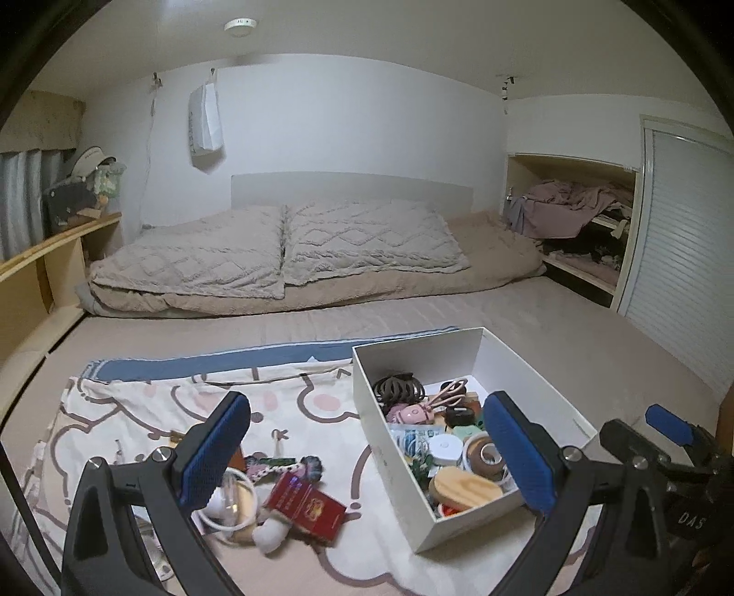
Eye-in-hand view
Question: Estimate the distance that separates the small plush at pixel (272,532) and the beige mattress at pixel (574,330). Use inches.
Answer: Around 37 in

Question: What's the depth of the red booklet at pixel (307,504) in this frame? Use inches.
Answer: Around 10 in

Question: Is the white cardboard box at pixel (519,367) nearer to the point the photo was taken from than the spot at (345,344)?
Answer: Yes

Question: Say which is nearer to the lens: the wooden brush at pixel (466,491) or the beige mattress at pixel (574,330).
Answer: The wooden brush

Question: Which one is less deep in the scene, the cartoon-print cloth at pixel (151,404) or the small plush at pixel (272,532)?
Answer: The small plush

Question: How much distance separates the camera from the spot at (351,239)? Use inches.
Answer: Around 36 in

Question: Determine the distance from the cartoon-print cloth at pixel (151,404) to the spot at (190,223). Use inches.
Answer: Around 30 in

